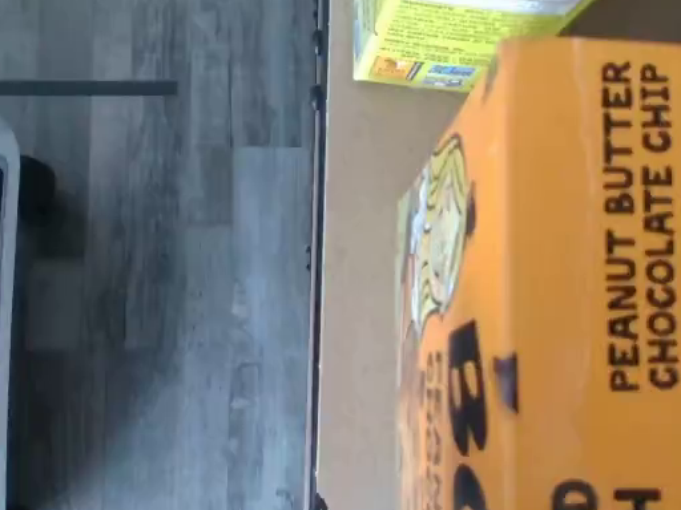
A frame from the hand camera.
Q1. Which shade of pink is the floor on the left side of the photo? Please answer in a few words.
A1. The floor is grey, not pink.

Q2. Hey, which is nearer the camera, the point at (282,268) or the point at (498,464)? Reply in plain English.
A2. The point at (498,464) is in front.

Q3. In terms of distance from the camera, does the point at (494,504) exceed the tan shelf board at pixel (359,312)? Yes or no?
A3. no

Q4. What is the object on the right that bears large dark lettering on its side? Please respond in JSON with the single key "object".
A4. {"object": "orange box"}

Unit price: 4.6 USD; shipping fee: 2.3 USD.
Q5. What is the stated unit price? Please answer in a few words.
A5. 4.6 USD

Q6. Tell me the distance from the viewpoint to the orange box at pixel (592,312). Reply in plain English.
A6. I'd estimate 11.2 cm.

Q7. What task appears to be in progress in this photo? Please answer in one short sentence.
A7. The gripper appears to be approaching or handling a packaged box on a tan surface.

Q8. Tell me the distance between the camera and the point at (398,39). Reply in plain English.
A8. Looks like 22.3 cm.

